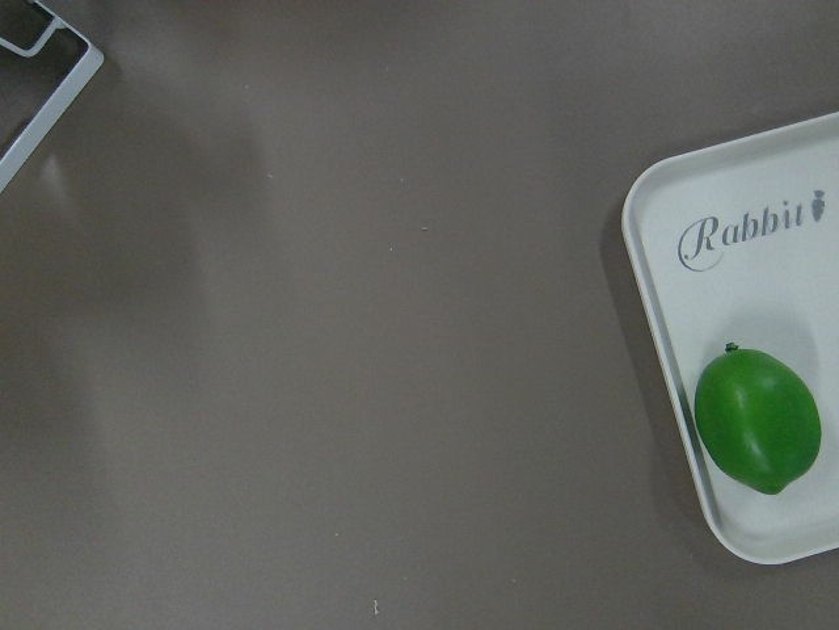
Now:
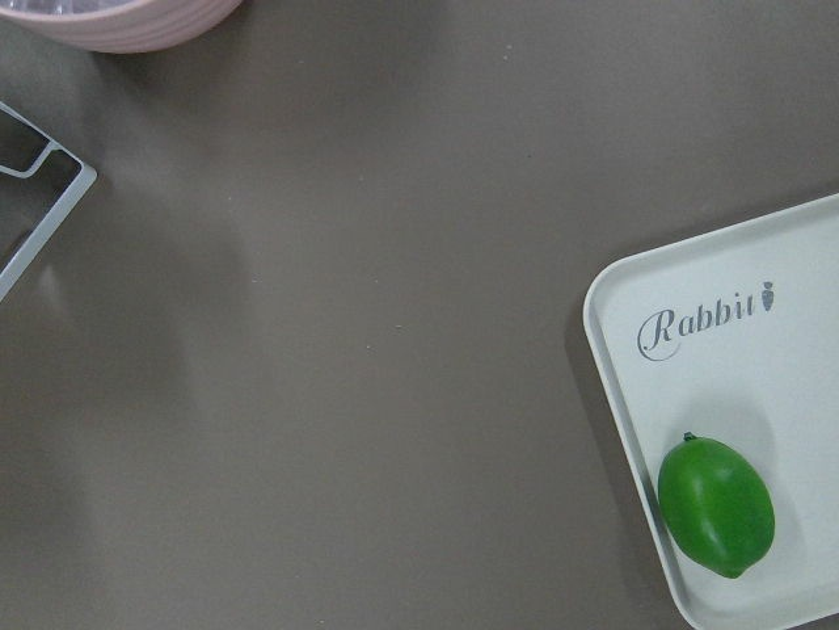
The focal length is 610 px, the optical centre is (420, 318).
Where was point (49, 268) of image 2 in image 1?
[52, 158]
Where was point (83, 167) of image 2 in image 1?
[89, 48]
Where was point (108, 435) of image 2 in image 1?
[114, 334]
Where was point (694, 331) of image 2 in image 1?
[738, 240]
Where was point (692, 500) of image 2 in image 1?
[735, 410]
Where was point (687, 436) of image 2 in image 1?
[729, 347]
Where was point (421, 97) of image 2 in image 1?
out of view
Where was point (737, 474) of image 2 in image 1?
[783, 384]
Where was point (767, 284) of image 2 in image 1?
[818, 192]
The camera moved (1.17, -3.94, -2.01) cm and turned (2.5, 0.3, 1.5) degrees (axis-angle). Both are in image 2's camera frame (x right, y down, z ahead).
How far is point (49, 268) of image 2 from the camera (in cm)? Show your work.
Match in image 1: (52, 158)
Lens distortion: small
With the camera's turn undone = (52, 158) rotated by (-2.5, -0.3, -1.5) degrees = (48, 195)
Parallax in y = 195 - 268 = -73 px
Pixels from centre = 195 - 318 = -123 px
Depth = (focal length · move down - pixels from centre · move ahead) / parallax = (610 · (-3.94) - (-123) · (-2.01)) / (-73) = (-2403.4 - 247.23) / (-73) = -2650.63 / (-73) = 36.3 cm
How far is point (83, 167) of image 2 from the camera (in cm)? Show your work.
Match in image 1: (89, 48)
Lens distortion: small
With the camera's turn undone = (89, 48) rotated by (-2.5, -0.3, -1.5) degrees = (84, 87)
Parallax in y = 87 - 167 = -80 px
Pixels from centre = 87 - 318 = -231 px
Depth = (focal length · move down - pixels from centre · move ahead) / parallax = (610 · (-3.94) - (-231) · (-2.01)) / (-80) = (-2403.4 - 464.31) / (-80) = -2867.71 / (-80) = 35.8 cm
